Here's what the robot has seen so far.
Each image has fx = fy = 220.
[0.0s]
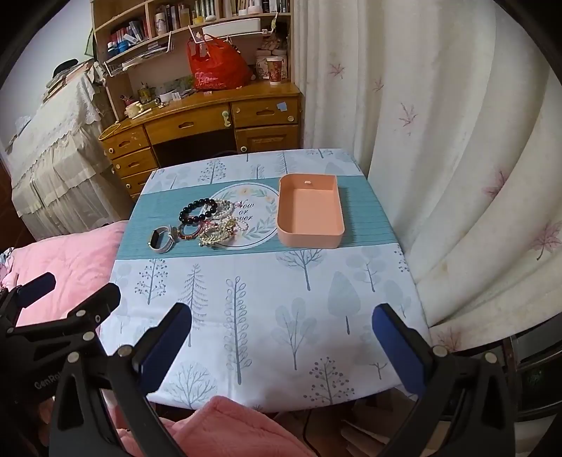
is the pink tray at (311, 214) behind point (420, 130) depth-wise yes
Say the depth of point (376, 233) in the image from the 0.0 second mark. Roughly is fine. Depth: 17 in.
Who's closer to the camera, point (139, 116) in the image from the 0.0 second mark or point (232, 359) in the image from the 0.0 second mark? Point (232, 359) in the image from the 0.0 second mark is closer.
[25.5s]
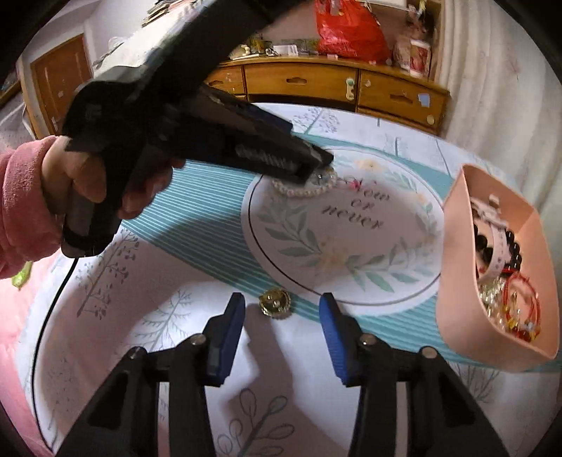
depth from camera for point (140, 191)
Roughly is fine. Estimated at 4 in.
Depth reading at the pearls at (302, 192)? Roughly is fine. Maybe 7 in.
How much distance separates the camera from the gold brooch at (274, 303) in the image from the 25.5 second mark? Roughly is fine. 5 in.
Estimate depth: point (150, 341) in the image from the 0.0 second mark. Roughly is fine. Its depth is about 3 in.
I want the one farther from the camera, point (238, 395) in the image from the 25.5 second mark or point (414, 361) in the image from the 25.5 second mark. Looks like point (238, 395) in the image from the 25.5 second mark.
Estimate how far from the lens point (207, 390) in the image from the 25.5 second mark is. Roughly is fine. 4 in from the camera.
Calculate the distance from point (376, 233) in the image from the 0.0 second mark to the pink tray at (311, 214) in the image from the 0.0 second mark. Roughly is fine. Approximately 6 in.
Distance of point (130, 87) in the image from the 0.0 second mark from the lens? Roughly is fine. Point (130, 87) in the image from the 0.0 second mark sits about 37 in away.
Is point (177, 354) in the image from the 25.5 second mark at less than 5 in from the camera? yes
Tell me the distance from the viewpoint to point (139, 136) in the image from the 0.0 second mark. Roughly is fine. Roughly 35 in from the viewpoint.
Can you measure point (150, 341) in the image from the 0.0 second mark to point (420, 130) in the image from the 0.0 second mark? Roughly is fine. Roughly 17 in.
